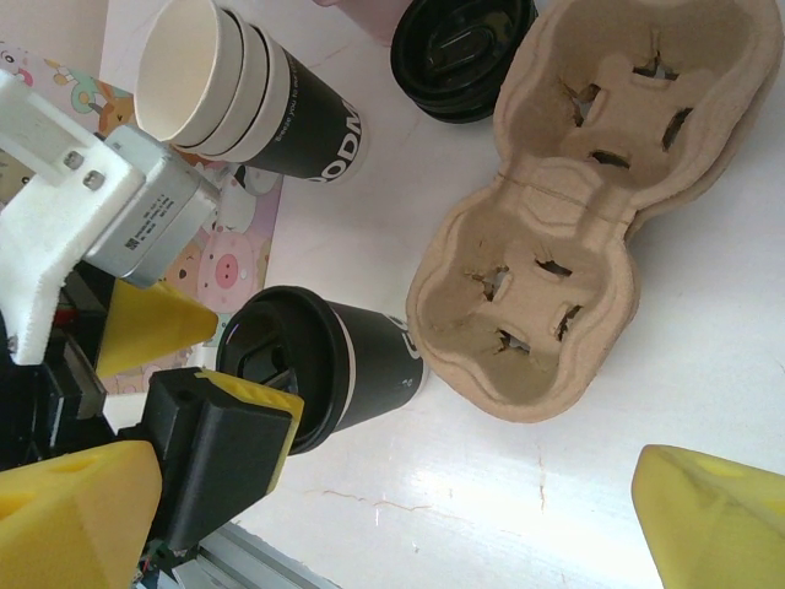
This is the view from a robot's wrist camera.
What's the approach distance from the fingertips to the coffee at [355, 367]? About 12.5cm.
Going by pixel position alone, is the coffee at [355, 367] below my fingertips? No.
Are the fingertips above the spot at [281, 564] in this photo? Yes.
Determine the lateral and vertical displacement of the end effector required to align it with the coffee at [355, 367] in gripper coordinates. Left 2.0cm, down 6.5cm.
